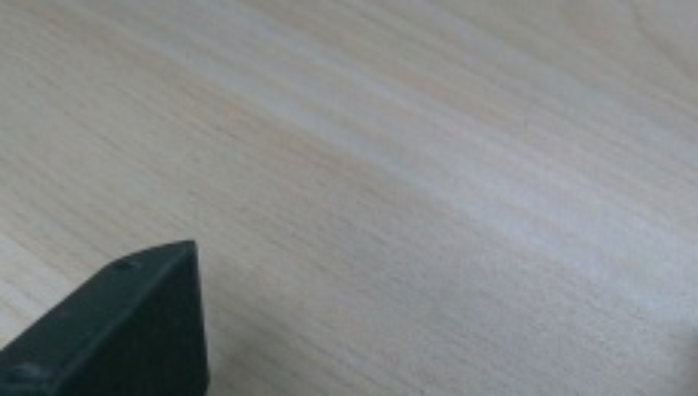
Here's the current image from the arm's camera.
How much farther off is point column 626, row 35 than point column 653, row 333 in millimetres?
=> Relative to point column 653, row 333, point column 626, row 35 is further back by 48 millimetres.
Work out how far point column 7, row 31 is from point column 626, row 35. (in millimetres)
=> The distance of point column 7, row 31 from point column 626, row 35 is about 159 millimetres.
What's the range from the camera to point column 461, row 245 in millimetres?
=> The z-distance from the camera to point column 461, row 245 is 140 millimetres.
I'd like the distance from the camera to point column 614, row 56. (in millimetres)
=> Relative to the camera, point column 614, row 56 sits at a depth of 166 millimetres.
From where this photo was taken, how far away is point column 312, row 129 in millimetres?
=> From where the picture was taken, point column 312, row 129 is about 158 millimetres away.
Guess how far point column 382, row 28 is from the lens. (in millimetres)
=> Relative to the camera, point column 382, row 28 sits at a depth of 176 millimetres.
